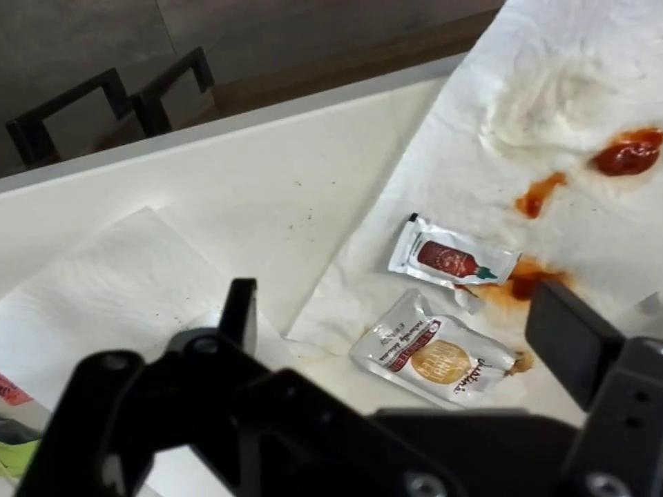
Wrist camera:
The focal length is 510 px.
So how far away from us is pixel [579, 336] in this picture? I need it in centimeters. Depth: 13.7 cm.
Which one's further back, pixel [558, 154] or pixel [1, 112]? Pixel [1, 112], I'd say.
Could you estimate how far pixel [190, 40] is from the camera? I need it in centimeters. About 99.1 cm from the camera.
